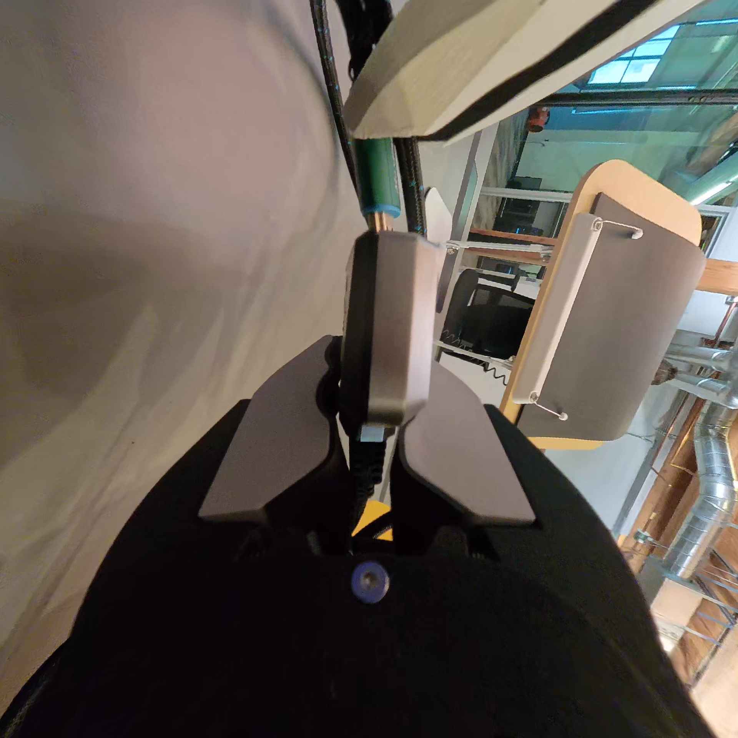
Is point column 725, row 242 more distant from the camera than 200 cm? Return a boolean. True
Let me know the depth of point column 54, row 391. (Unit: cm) It's roughly 9.8 cm from the lens.
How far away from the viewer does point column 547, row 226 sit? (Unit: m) About 4.893 m from the camera.
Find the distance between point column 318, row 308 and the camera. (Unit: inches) Approximately 8.6 in.
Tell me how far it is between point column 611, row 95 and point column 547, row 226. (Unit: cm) Approximately 414.6 cm.
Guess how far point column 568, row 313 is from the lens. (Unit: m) Around 0.335 m.
